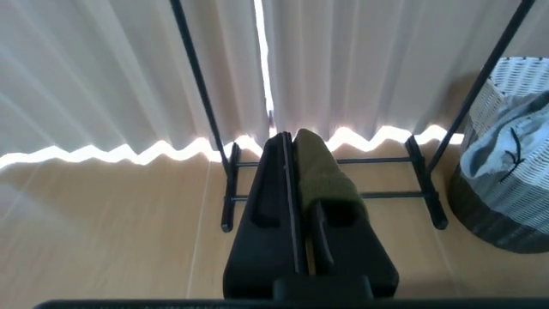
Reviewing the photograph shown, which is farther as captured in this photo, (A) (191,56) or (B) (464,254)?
(B) (464,254)

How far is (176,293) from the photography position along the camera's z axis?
0.897 m

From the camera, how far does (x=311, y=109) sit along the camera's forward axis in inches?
41.95

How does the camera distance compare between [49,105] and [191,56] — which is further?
[49,105]

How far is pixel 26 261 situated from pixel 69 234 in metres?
0.151

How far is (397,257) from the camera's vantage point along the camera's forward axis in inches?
35.52

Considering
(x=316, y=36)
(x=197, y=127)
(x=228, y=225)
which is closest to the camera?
(x=316, y=36)

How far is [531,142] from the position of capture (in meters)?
0.589

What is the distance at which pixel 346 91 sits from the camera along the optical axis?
3.302 ft

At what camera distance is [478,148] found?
0.669m

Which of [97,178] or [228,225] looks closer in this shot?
[228,225]

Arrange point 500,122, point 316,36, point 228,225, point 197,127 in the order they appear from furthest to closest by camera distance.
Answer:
point 197,127 > point 228,225 > point 316,36 > point 500,122

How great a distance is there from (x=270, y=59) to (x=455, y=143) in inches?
32.21

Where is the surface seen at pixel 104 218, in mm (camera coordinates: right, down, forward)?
(-649, 253, 1096)

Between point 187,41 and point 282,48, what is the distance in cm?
31.4

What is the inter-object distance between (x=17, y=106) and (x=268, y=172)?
1.367 m

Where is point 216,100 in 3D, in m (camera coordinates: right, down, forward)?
(-0.201, -0.195, 1.046)

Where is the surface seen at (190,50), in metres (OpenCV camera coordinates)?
(-0.192, -0.246, 0.672)

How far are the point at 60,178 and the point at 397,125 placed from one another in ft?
4.773

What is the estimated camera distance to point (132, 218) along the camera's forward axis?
108.3 centimetres

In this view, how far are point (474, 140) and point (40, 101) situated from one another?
57.61 inches

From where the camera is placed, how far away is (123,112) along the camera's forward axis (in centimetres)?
108.7

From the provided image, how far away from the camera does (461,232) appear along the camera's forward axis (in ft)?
3.057
